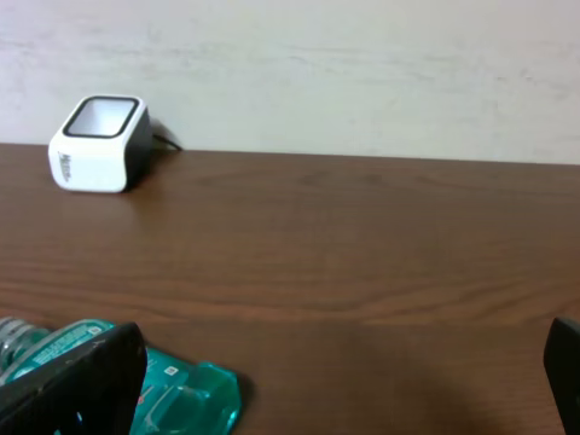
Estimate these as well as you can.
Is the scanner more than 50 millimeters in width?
yes
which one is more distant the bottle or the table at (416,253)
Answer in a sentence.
Checking the bottle against the table, the farther from the camera turns out to be the table.
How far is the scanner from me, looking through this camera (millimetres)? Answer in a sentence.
The camera sees the scanner at a depth of 451 millimeters.
